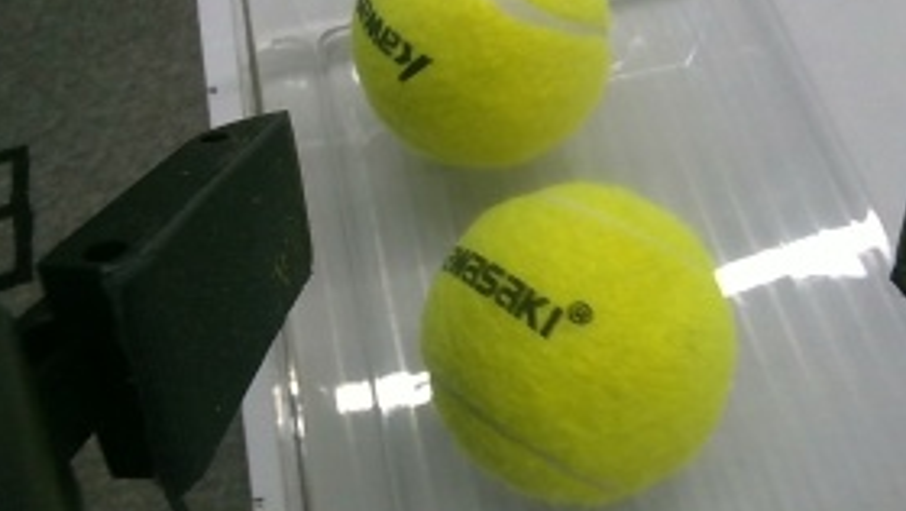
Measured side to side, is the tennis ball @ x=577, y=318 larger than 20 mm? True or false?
True
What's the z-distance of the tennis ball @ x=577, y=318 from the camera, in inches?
5.0 in.
